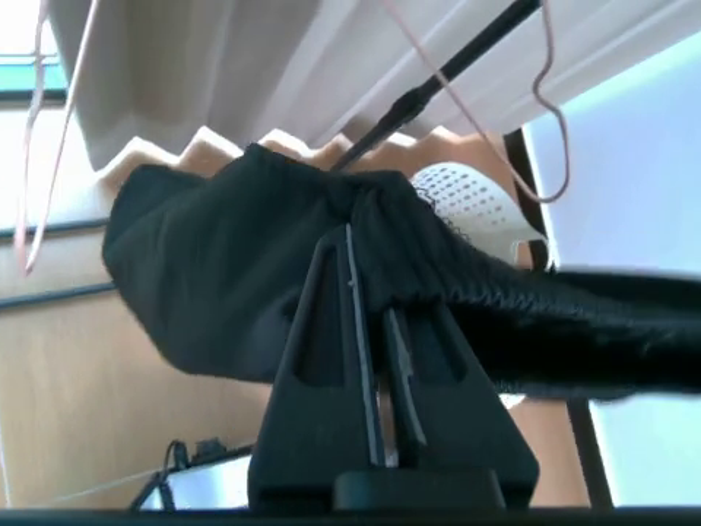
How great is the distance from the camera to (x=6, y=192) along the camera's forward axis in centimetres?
108.7

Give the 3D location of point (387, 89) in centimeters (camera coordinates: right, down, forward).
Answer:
(9.2, -43.7, 120.8)

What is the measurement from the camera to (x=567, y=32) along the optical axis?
105.8cm

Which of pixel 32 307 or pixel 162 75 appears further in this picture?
pixel 32 307

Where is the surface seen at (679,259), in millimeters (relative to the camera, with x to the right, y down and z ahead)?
(906, -10, 1349)

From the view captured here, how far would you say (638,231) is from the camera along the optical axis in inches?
56.16

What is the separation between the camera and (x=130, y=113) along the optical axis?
1.049 meters

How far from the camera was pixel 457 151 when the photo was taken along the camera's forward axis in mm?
1710

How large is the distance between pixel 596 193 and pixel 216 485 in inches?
53.56

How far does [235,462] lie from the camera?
1000 mm

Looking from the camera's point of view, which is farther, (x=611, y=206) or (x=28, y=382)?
(x=611, y=206)

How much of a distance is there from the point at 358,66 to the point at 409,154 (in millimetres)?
603

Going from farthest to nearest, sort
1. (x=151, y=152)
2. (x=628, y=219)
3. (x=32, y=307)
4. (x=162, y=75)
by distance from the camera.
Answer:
1. (x=628, y=219)
2. (x=151, y=152)
3. (x=32, y=307)
4. (x=162, y=75)

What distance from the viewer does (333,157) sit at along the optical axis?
4.890 feet

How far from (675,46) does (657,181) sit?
0.349 metres

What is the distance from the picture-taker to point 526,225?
133.1 cm

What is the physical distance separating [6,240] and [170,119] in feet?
1.571

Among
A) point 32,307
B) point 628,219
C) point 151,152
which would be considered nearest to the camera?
point 32,307

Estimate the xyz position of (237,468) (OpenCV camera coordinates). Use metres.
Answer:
(-0.240, 0.434, 0.996)

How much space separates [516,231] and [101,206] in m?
1.111

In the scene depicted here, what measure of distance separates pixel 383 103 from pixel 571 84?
569mm

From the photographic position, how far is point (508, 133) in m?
1.755

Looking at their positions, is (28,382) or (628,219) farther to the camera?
(628,219)
